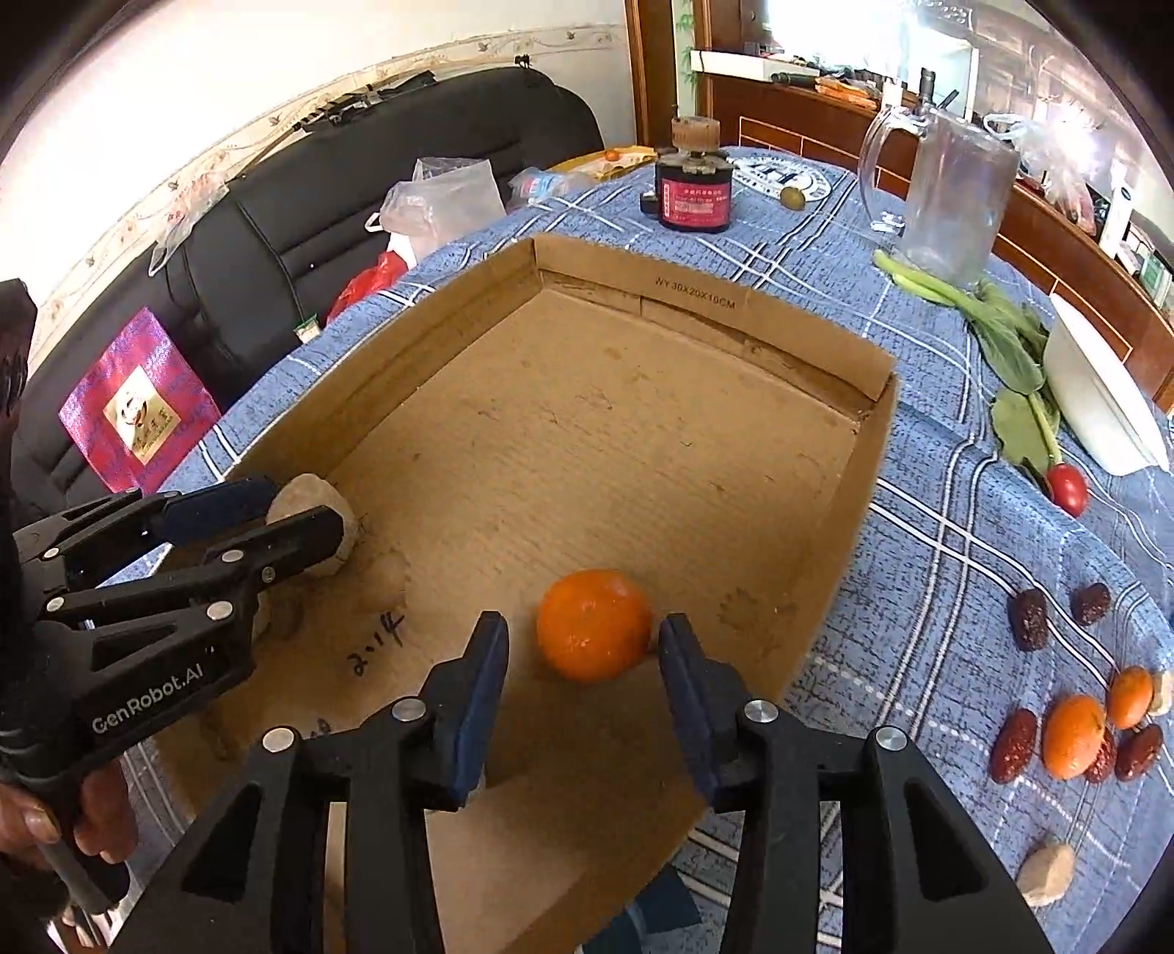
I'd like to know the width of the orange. Maybe 0.034 meters.
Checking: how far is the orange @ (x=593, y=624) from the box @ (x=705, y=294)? About 0.156 meters apart.
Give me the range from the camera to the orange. Somewhere near 0.117 meters.
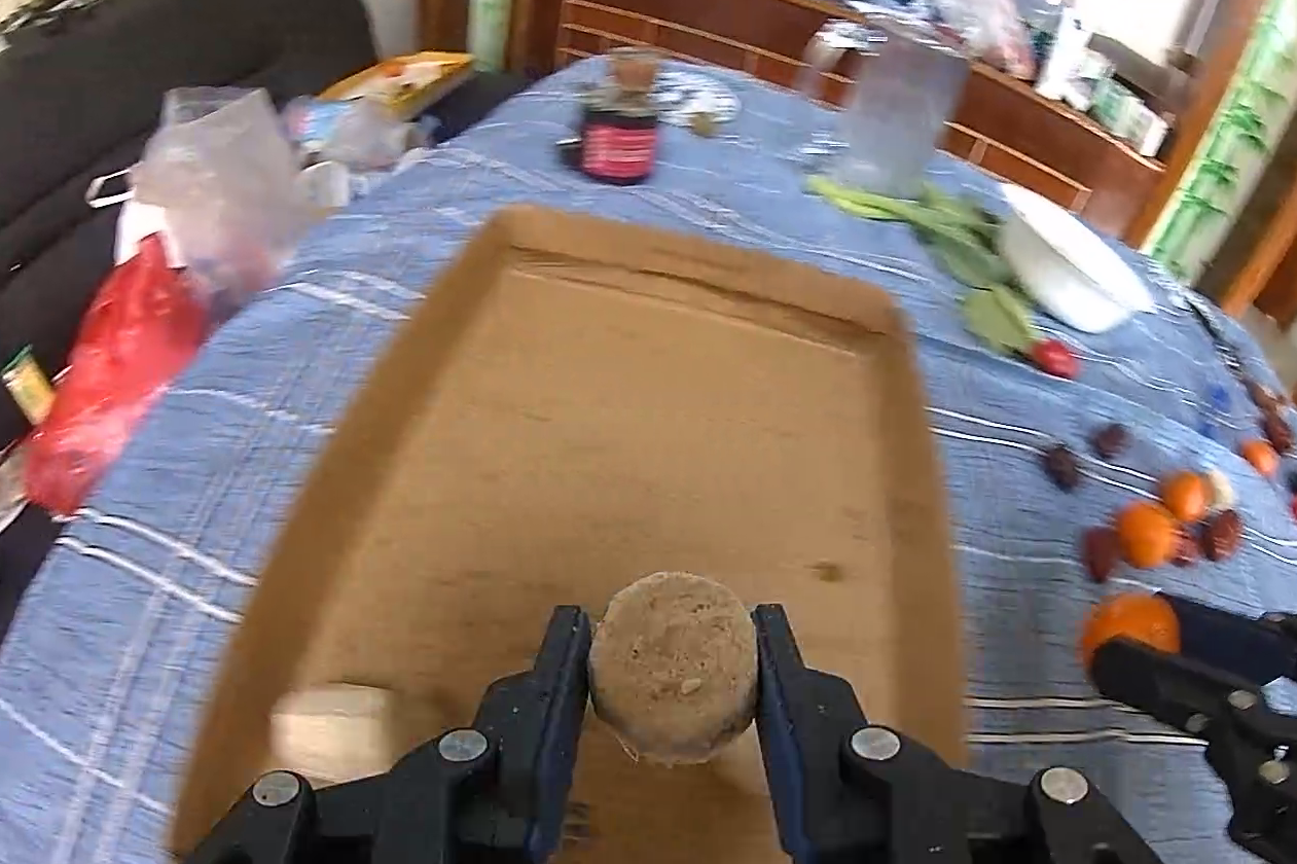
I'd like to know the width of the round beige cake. Maybe 0.027 meters.
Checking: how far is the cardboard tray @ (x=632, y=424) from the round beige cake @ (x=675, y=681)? About 0.167 meters apart.
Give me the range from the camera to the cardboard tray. Somewhere near 0.254 meters.
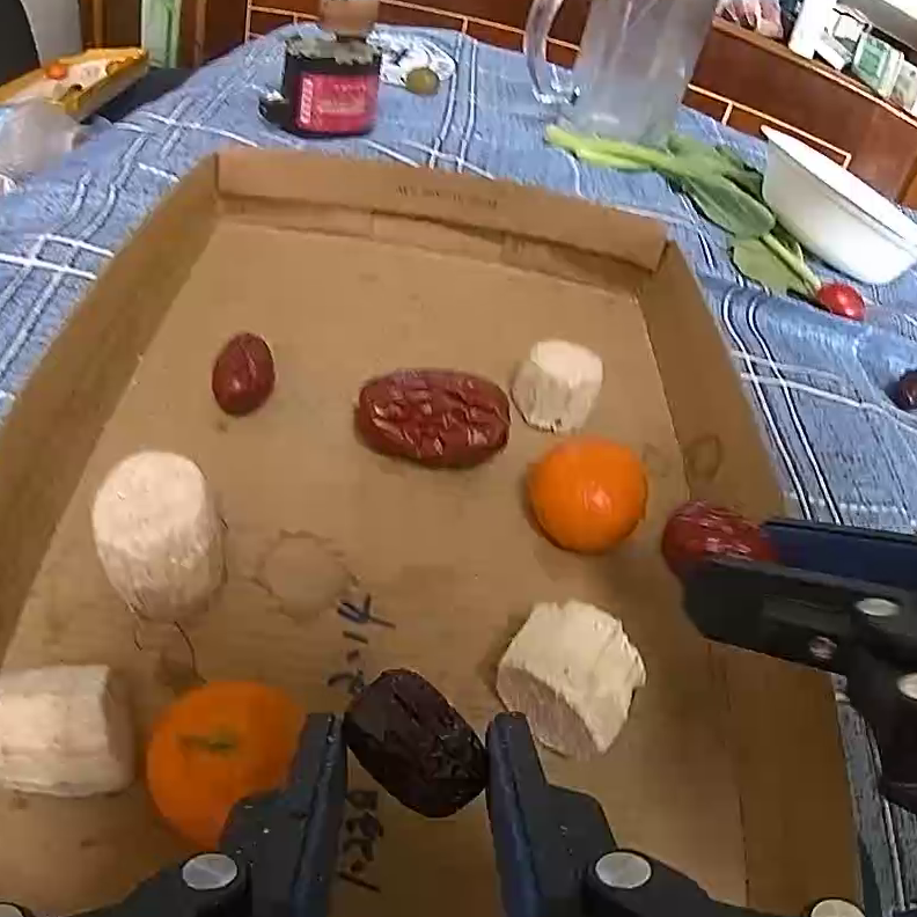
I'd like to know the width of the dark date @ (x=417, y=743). Maybe 0.018 meters.
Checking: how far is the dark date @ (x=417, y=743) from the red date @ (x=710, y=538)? About 0.085 meters apart.
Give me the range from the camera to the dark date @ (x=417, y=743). Somewhere near 0.112 meters.
